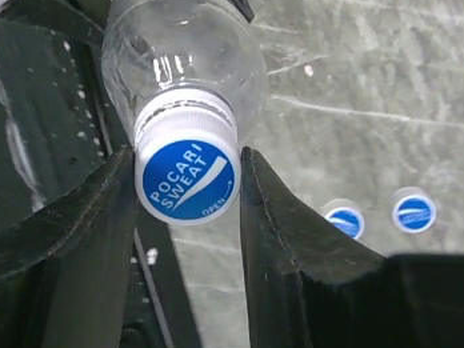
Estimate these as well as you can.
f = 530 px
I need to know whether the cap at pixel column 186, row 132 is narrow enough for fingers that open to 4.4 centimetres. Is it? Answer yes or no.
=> yes
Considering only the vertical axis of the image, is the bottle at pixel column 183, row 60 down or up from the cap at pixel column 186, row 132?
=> up
